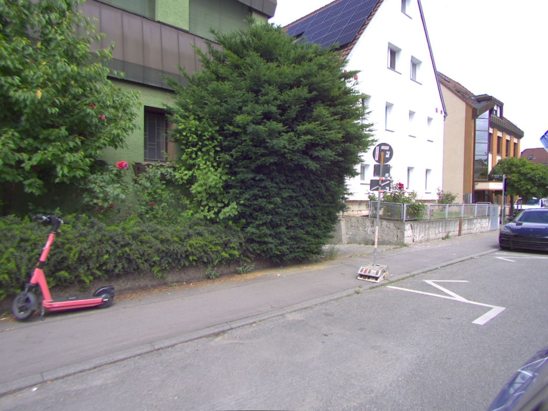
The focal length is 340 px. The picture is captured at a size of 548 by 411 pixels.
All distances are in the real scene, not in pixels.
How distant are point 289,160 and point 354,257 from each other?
3755 mm

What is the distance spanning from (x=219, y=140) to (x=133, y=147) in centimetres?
231

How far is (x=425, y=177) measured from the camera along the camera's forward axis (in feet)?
61.0

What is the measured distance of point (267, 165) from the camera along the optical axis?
21.7 feet

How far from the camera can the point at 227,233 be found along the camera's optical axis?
6.44 metres

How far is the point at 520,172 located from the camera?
77.6 feet

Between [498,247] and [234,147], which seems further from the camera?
[498,247]

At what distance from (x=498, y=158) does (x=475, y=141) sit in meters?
5.33

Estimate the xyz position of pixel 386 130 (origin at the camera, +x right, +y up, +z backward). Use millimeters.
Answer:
(5071, 3256, -15655)

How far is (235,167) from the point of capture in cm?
652

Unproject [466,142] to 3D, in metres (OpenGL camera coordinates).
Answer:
(13.38, 4.24, -24.46)

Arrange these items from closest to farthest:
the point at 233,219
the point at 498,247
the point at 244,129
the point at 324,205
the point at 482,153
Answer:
the point at 244,129 < the point at 233,219 < the point at 324,205 < the point at 498,247 < the point at 482,153

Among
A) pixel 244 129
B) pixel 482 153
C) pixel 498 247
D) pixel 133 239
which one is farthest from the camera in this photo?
pixel 482 153

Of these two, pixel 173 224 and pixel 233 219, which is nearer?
pixel 173 224

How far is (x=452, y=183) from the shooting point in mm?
25182

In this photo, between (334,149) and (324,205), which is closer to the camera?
(334,149)

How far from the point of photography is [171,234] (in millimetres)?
5612

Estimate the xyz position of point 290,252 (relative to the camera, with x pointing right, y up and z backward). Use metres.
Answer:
(0.35, -0.98, -7.38)

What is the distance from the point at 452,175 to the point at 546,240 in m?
15.1

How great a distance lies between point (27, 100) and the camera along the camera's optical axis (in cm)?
449

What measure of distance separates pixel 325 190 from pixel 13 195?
229 inches

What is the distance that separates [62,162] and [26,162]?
0.46 m

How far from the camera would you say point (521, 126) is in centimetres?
3126
